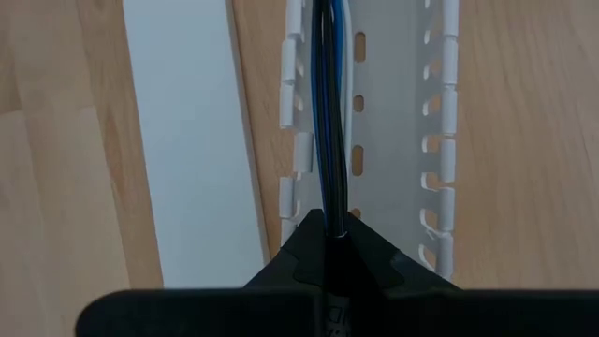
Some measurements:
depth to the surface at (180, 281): 0.15 meters
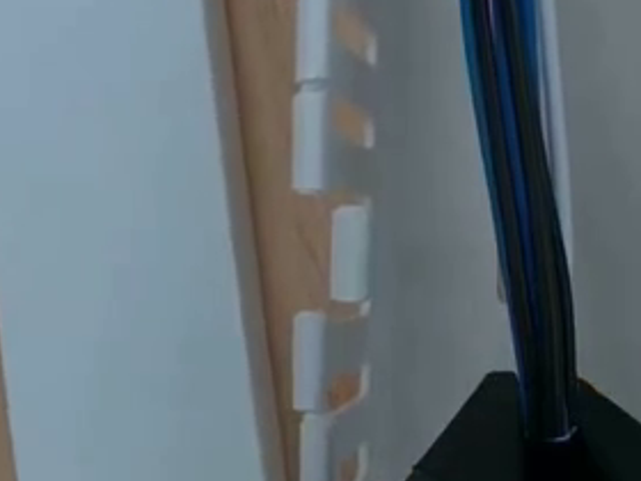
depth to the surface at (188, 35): 0.16 meters
